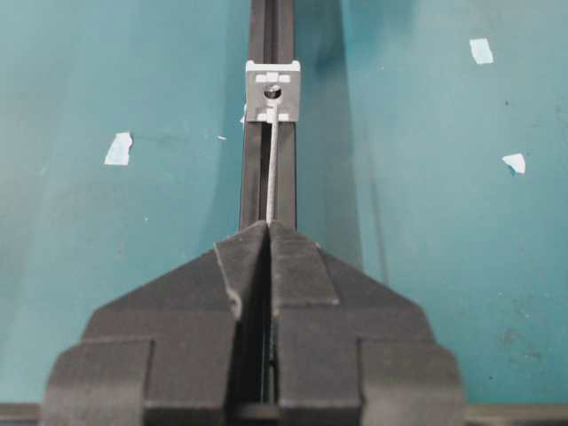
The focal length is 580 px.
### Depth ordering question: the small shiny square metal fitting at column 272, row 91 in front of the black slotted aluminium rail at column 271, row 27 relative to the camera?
yes

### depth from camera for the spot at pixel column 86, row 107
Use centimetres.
It's 27.1 cm away.

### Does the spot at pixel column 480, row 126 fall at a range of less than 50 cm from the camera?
yes

